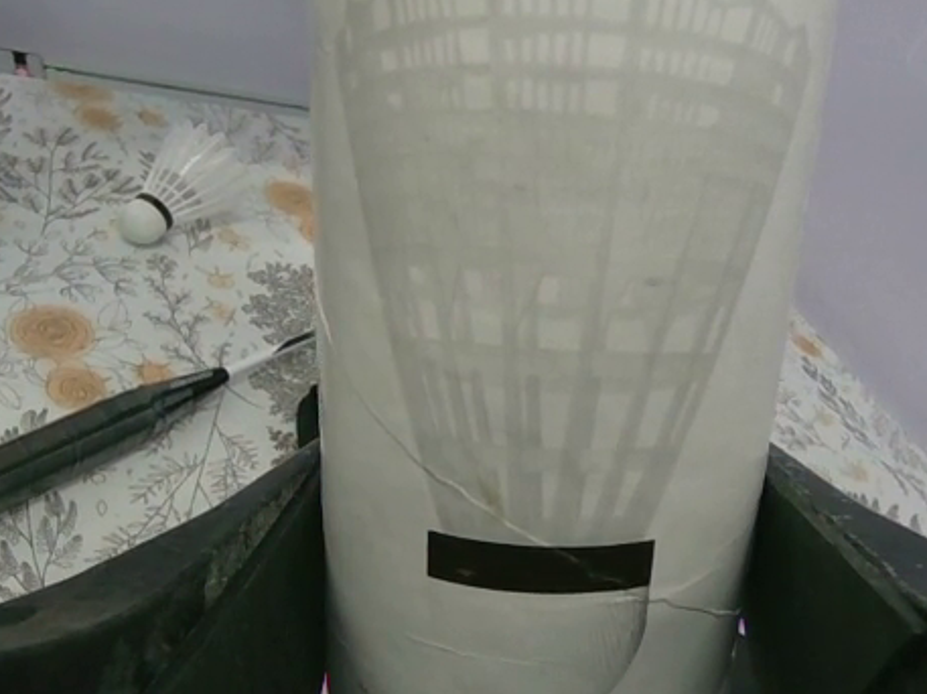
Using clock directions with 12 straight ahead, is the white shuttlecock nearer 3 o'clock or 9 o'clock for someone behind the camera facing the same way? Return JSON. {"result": "9 o'clock"}
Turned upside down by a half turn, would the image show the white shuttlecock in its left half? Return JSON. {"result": "no"}
